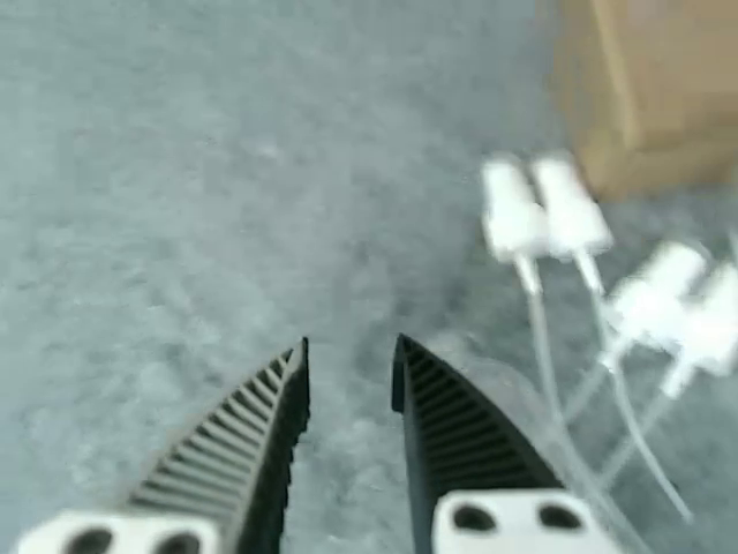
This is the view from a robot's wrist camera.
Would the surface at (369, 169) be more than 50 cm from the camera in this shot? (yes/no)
No

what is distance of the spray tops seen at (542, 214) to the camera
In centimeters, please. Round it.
20 cm

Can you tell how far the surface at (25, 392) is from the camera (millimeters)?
227 mm

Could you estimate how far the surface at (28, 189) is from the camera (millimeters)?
247 mm

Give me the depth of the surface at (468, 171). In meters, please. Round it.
0.22 m

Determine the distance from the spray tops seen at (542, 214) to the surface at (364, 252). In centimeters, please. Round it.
7 cm

